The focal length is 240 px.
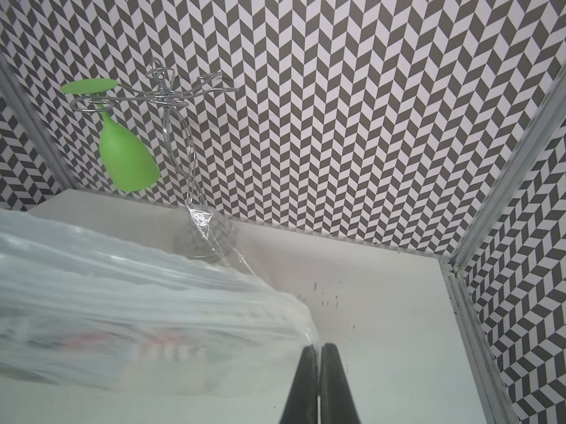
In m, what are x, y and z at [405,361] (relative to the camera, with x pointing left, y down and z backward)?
(-0.227, 0.257, -0.420)

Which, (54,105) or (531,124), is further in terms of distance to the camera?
(54,105)

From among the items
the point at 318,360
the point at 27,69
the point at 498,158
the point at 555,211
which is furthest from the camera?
the point at 27,69

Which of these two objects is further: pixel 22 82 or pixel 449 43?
pixel 22 82

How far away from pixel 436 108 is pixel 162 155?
630 millimetres

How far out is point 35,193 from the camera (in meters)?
0.736

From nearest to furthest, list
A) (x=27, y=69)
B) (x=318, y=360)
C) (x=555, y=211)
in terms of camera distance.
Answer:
(x=318, y=360), (x=555, y=211), (x=27, y=69)

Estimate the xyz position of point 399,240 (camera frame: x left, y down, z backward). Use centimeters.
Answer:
(-31.7, 7.2, -62.6)

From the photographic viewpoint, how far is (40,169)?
2.394ft

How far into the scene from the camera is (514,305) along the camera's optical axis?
1.361ft

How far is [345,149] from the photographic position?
524 millimetres

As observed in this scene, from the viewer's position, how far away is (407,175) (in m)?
0.523

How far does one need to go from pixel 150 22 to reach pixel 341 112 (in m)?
0.398

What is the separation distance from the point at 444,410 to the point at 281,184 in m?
0.514

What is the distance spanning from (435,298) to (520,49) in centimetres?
46.3

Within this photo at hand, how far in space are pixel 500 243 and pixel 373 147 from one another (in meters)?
0.328

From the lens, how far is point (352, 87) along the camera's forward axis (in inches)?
17.71

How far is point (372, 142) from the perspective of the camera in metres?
0.500

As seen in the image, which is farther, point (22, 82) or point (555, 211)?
point (22, 82)

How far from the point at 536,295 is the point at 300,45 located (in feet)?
1.877

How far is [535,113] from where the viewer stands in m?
0.395

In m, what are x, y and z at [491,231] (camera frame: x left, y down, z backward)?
(-0.469, 0.041, -0.507)

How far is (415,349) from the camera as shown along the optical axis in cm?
43.8
